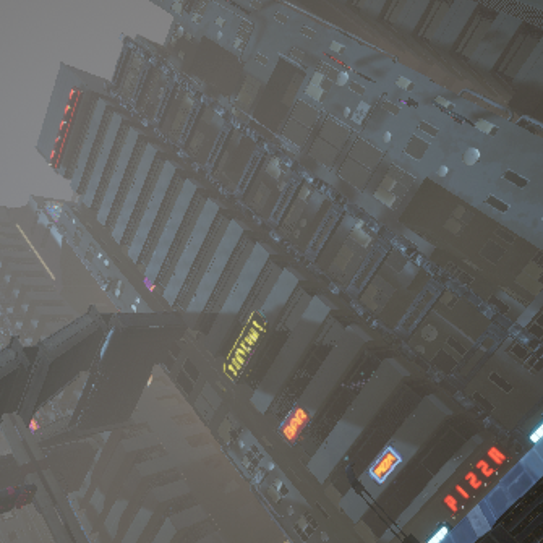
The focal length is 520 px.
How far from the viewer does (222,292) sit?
124 feet

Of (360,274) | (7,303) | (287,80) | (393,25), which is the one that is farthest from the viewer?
(7,303)

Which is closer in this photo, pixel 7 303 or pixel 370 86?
pixel 370 86

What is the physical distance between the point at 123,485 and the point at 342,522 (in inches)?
942

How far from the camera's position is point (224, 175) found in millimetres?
41254

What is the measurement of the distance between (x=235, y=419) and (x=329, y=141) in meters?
20.9

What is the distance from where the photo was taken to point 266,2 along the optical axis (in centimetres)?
3987

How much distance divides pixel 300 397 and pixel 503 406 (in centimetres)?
1173

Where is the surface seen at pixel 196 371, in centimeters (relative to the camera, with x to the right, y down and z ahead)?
(-603, 822, 4116)

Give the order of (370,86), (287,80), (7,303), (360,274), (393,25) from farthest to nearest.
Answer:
(7,303), (287,80), (393,25), (370,86), (360,274)

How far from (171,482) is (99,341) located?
17919 millimetres

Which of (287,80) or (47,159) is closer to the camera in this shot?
(287,80)

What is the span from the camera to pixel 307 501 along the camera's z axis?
110ft

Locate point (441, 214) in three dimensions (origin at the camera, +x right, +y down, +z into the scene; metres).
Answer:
(11.26, -3.62, 34.97)

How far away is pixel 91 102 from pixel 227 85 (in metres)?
13.5

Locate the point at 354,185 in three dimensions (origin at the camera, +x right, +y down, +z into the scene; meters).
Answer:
(5.34, -5.43, 34.36)

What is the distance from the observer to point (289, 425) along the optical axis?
3284cm

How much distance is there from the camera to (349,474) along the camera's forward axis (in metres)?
22.6

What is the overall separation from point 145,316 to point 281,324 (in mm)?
11159

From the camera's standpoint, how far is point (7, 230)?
234 ft

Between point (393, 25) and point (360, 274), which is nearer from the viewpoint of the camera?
point (360, 274)

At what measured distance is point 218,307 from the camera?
38.1 metres

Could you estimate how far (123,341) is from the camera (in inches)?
1465
